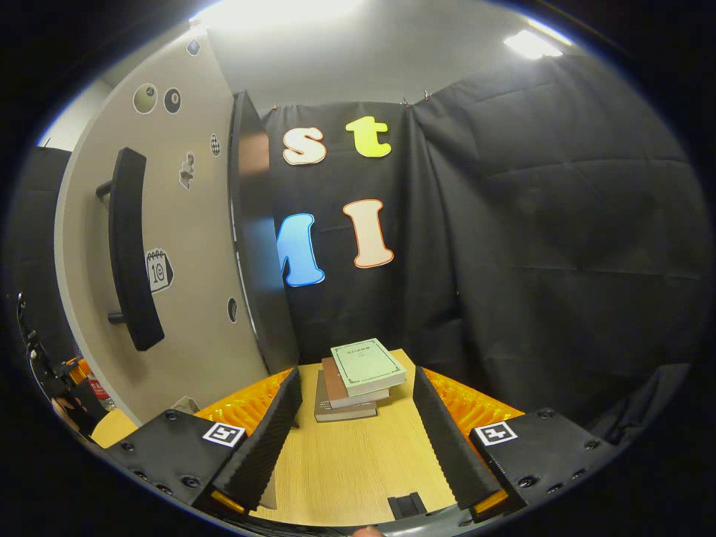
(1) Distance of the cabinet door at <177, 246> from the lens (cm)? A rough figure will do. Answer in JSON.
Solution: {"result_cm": 20}
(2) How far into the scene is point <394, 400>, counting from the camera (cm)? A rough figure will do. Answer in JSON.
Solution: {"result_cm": 57}
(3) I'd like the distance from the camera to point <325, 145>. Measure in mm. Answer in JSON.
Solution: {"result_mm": 883}
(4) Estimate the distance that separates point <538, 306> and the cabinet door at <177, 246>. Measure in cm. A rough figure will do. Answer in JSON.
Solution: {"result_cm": 84}
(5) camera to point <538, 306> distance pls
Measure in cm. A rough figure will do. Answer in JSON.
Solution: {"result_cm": 56}
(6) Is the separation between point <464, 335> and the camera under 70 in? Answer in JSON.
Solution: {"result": true}
